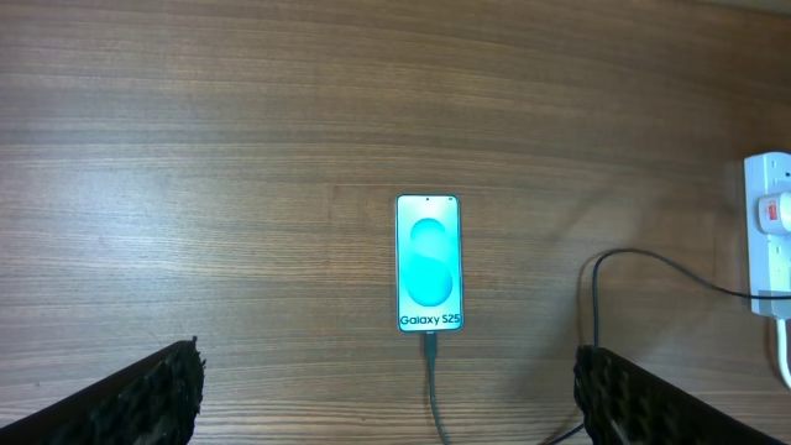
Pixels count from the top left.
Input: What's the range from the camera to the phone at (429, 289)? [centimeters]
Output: 42.7 centimeters
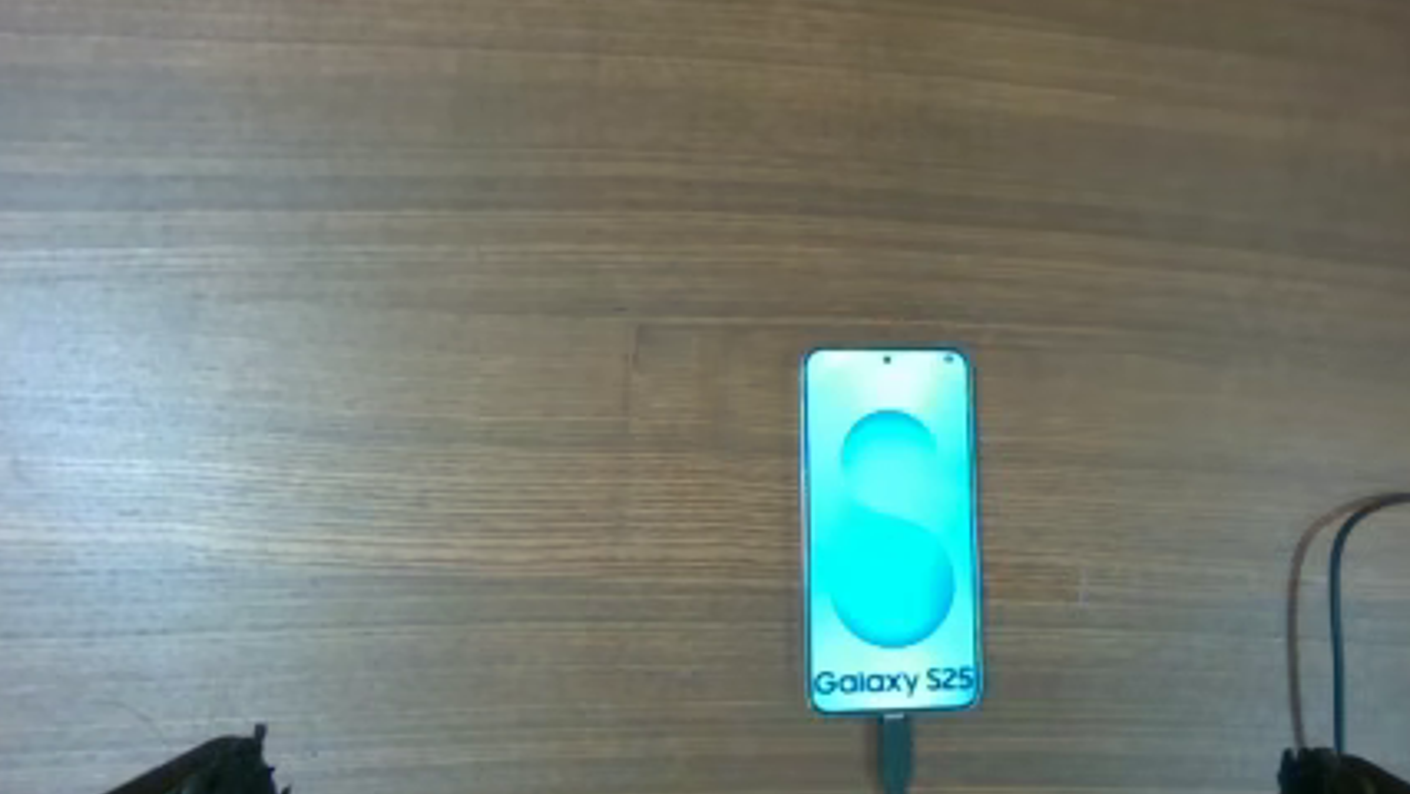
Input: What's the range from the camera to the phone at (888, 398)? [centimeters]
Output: 43.7 centimeters
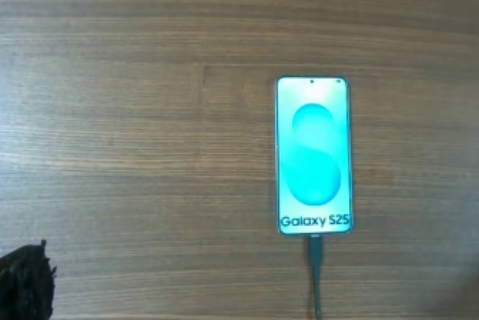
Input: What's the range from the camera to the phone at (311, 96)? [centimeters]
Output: 43.7 centimeters
